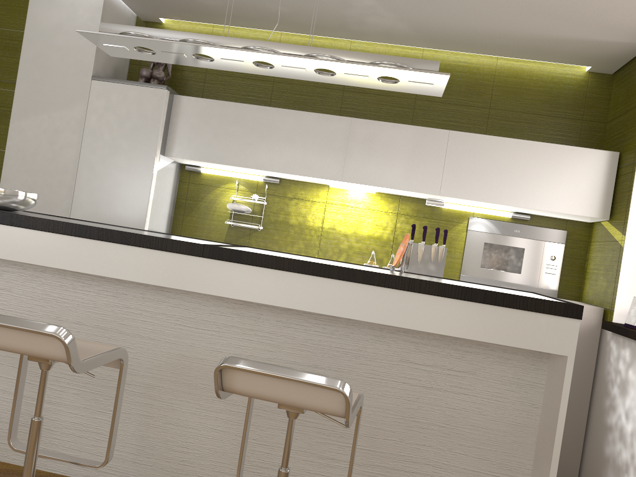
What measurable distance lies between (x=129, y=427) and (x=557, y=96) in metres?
3.39

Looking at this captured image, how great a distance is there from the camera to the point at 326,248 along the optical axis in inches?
157

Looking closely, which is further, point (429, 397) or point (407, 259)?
point (407, 259)

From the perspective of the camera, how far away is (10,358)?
2519 millimetres

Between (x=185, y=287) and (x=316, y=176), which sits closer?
(x=185, y=287)

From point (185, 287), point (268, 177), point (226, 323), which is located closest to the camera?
point (185, 287)

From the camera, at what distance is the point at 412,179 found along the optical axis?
11.8 feet

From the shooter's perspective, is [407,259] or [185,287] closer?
[185,287]

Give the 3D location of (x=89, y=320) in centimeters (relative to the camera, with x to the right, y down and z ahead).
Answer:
(-103, 37, 248)

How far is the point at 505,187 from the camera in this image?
3.53 m

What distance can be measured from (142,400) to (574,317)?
1828 millimetres

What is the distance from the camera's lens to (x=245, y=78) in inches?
161

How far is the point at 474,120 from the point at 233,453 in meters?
2.74

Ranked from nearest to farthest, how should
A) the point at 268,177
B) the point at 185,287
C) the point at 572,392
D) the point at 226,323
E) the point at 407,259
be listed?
1. the point at 185,287
2. the point at 226,323
3. the point at 572,392
4. the point at 407,259
5. the point at 268,177

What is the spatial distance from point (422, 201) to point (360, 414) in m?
2.31

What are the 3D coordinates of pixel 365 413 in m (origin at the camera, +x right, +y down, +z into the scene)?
(0.20, 0.74, 2.33)

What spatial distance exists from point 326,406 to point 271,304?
2.29 ft

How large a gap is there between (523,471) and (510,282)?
5.81 feet

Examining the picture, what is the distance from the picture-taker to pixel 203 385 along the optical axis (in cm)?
241

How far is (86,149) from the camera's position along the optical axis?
12.2 ft

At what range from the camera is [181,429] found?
7.95 ft

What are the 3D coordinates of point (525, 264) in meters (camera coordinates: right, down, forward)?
(1.44, 0.18, 3.81)

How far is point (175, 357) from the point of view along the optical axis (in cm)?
243
